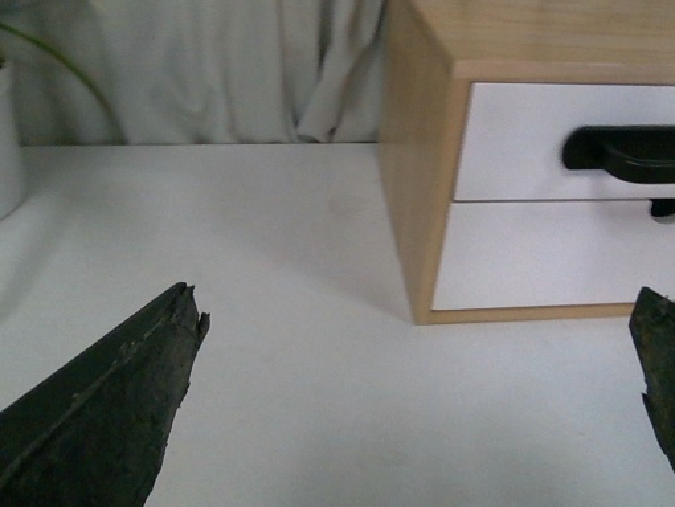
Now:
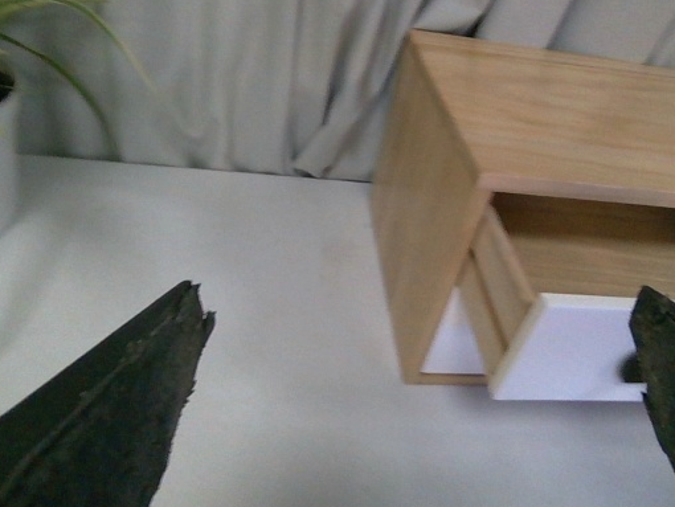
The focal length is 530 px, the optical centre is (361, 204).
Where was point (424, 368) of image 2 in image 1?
[433, 305]
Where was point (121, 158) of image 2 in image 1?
[125, 141]
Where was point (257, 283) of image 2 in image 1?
[261, 242]
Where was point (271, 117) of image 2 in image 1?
[266, 80]
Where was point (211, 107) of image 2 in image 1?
[205, 78]
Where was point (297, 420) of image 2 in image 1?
[301, 365]
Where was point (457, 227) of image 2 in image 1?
[442, 131]
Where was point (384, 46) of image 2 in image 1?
out of view
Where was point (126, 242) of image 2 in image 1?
[129, 215]
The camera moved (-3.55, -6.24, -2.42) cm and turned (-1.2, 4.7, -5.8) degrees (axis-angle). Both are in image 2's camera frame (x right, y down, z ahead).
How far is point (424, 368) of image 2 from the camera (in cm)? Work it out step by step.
Same point in image 1: (433, 305)
Lens distortion: small
Corrected for the turn = (433, 305) rotated by (1.2, -4.7, 5.8) degrees = (379, 297)
Disparity in y = 297 - 368 = -71 px
Pixels from centre = 297 - 204 = 93 px
Depth = (focal length × move down - pixels from centre × move ahead) / disparity = (530 × (-6.24) - 93 × (-2.42)) / (-71) = (-3307.2 - (-225.06)) / (-71) = -3082.14 / (-71) = 43.4 cm
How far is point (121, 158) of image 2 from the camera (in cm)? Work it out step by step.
Same point in image 1: (125, 141)
Lens distortion: small
Corrected for the turn = (125, 141) rotated by (1.2, -4.7, 5.8) degrees = (79, 100)
Disparity in y = 100 - 158 = -58 px
Pixels from centre = 100 - 204 = -104 px
Depth = (focal length × move down - pixels from centre × move ahead) / disparity = (530 × (-6.24) - (-104) × (-2.42)) / (-58) = (-3307.2 - 251.68) / (-58) = -3558.88 / (-58) = 61.4 cm
